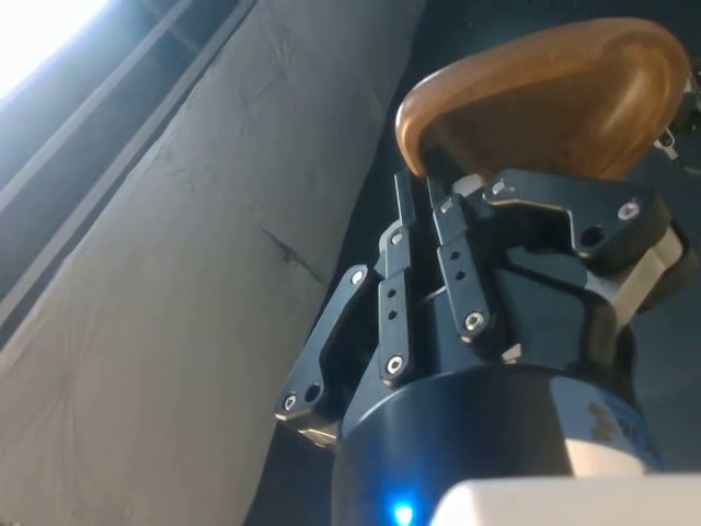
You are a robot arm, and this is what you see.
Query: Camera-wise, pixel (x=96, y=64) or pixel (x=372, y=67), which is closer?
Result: pixel (x=96, y=64)
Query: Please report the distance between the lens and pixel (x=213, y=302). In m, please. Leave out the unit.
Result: 2.05
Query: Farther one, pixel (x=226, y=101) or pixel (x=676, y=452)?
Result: pixel (x=226, y=101)
